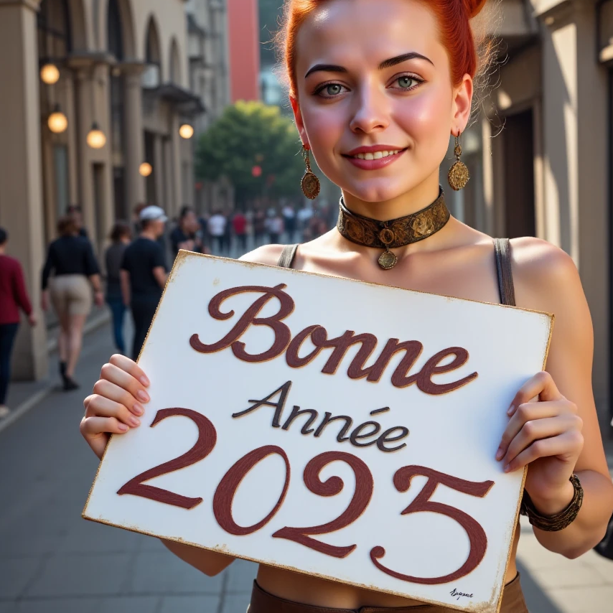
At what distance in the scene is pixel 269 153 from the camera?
61531mm

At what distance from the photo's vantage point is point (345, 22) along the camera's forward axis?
6.07 ft

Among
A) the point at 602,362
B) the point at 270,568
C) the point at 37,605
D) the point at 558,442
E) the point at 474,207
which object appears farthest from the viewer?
the point at 474,207

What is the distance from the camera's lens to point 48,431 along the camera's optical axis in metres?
9.63

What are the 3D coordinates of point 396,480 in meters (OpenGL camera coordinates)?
(0.16, -0.31, -1.74)

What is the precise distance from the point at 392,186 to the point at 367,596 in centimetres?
80

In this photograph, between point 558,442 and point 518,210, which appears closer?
point 558,442

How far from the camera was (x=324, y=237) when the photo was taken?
2.25m

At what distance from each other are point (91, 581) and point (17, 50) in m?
8.26

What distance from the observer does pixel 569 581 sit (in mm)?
5449

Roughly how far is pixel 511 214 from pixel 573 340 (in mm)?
10177

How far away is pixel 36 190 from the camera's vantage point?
40.4 ft

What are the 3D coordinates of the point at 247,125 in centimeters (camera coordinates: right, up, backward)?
(-352, 1087, -5874)

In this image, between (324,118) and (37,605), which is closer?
(324,118)

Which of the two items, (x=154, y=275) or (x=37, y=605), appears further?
(x=154, y=275)

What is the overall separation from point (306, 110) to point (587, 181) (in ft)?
23.2

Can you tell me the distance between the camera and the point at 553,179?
9.23m

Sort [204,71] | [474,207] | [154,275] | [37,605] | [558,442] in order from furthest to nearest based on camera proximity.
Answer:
[204,71]
[474,207]
[154,275]
[37,605]
[558,442]

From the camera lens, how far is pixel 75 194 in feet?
65.7

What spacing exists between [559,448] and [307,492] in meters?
0.45

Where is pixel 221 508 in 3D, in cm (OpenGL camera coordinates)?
(-15, -37, -177)

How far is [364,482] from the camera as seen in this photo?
1740mm

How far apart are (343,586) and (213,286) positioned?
0.64m
